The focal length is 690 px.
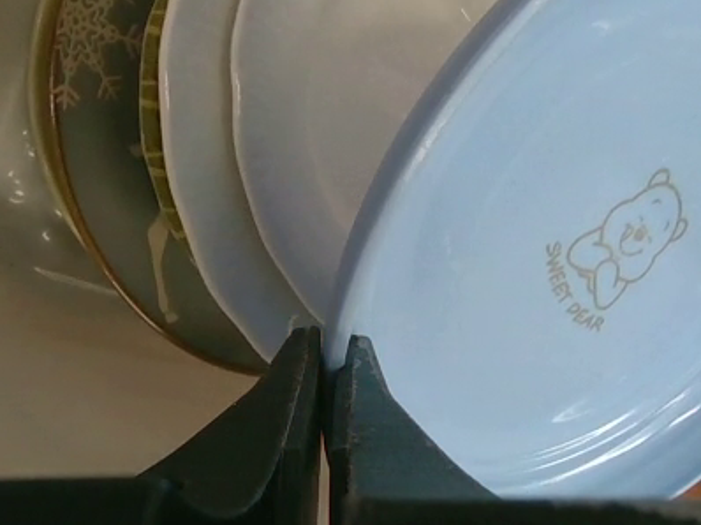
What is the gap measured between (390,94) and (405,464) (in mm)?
174

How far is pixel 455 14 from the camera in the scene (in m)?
0.244

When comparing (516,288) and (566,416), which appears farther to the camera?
(566,416)

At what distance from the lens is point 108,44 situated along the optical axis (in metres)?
0.222

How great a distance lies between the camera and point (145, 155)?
0.721 ft

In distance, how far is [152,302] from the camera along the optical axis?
0.241 meters

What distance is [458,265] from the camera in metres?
0.157

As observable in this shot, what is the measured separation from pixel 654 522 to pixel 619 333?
0.183 m

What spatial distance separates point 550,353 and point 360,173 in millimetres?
81

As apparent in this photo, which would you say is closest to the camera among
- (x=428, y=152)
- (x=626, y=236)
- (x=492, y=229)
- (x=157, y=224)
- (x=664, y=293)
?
(x=428, y=152)

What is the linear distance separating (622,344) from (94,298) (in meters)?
0.202

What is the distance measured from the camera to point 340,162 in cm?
21.4

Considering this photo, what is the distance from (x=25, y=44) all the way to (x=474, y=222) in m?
0.186

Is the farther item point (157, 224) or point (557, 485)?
point (157, 224)

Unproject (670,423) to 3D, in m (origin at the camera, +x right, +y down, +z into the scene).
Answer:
(0.107, 0.054, 0.227)

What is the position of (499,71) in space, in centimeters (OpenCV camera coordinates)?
(2.8, -3.6, 12.9)

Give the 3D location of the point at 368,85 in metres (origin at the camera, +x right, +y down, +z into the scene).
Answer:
(0.006, -0.058, 0.224)

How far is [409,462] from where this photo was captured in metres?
0.080

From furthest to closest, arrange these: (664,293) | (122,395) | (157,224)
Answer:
(122,395) → (157,224) → (664,293)

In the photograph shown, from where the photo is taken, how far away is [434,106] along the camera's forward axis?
4.30 inches

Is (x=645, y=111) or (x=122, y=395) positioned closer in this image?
(x=645, y=111)

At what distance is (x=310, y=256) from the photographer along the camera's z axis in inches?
7.89

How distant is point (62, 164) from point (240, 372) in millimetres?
99
